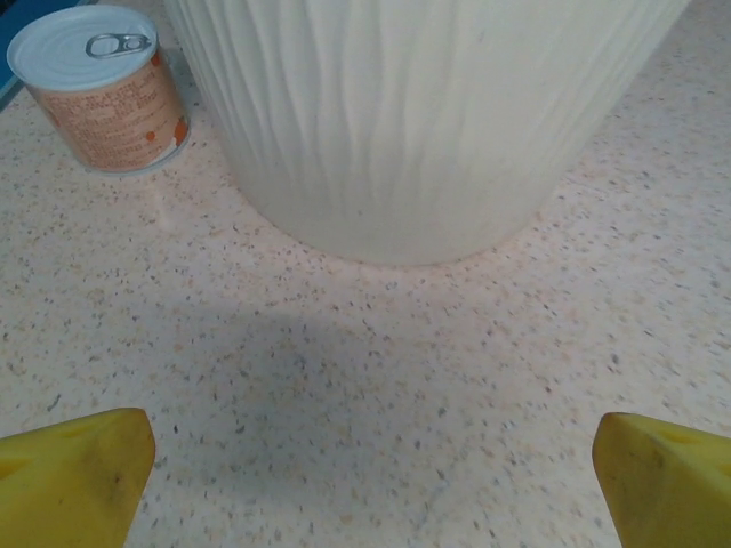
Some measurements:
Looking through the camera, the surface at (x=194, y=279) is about 237 mm away.
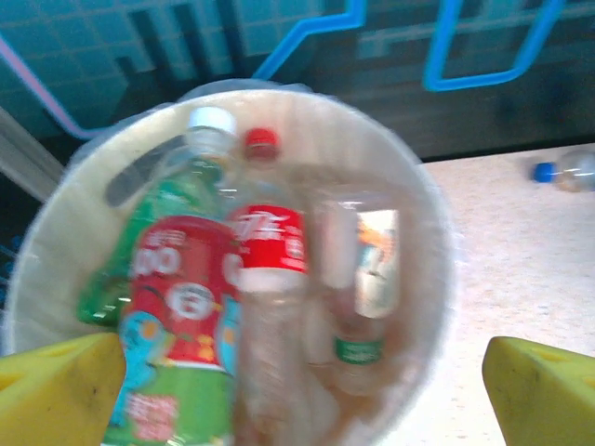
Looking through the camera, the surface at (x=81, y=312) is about 235 mm away.
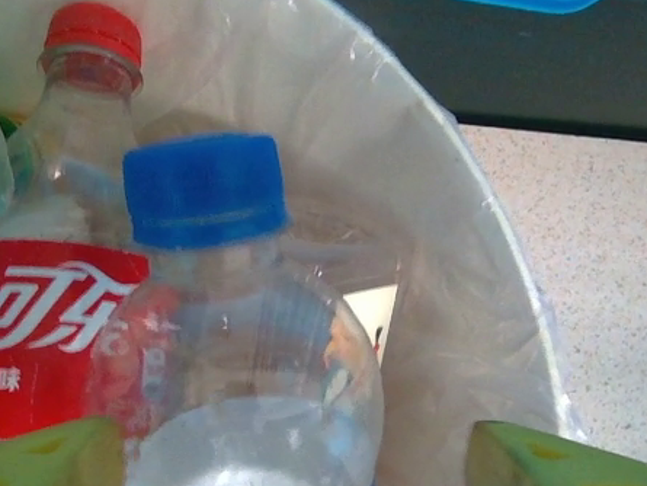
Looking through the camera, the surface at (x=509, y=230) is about 150 mm away.
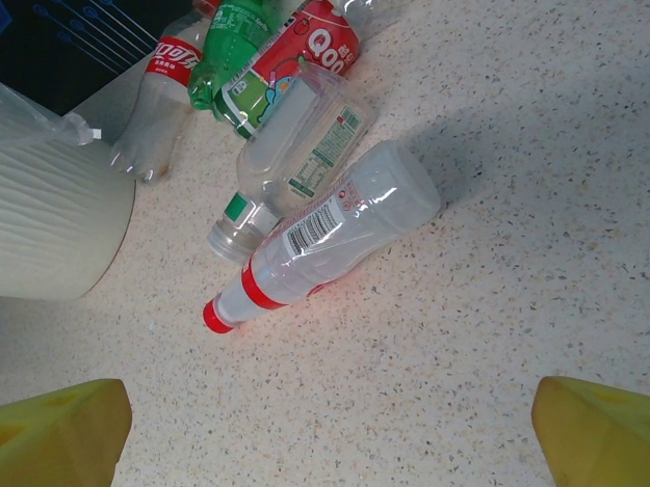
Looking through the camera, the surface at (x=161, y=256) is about 435 mm away.
